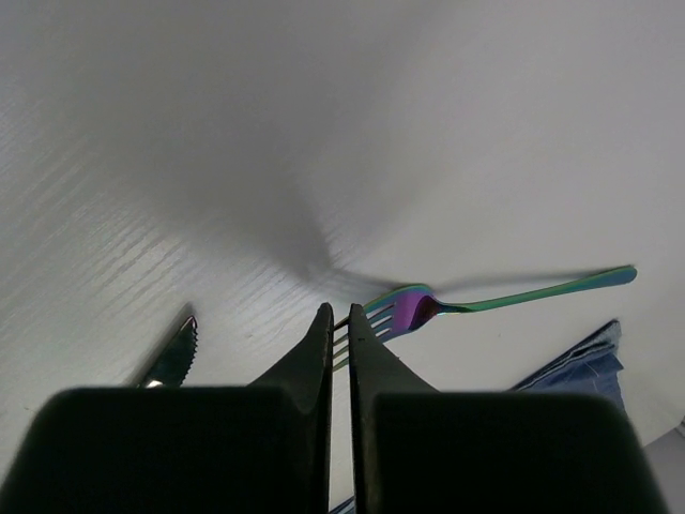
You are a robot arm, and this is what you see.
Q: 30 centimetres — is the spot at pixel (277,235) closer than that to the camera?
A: Yes
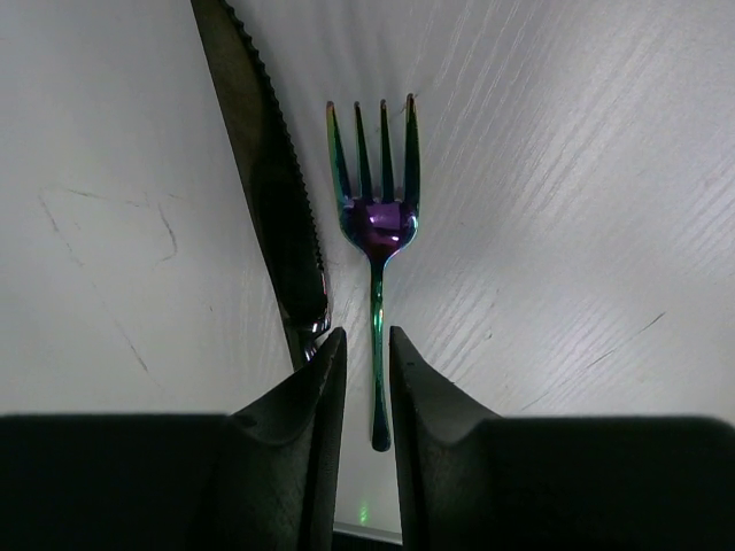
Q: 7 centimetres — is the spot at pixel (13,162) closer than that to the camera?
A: No
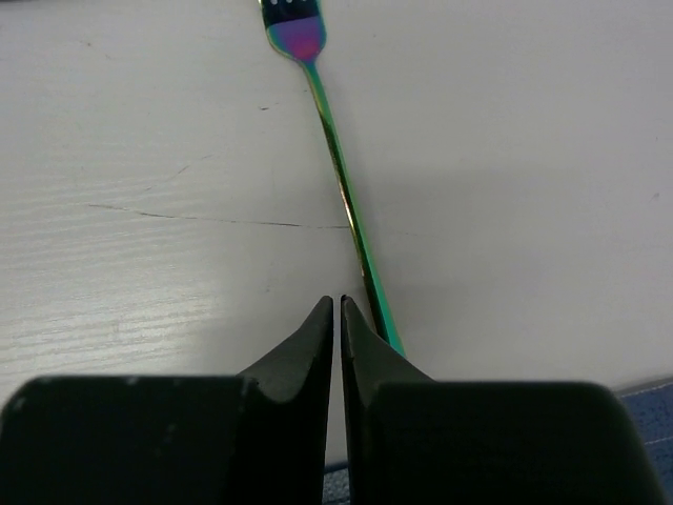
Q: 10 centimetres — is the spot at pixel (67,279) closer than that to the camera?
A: No
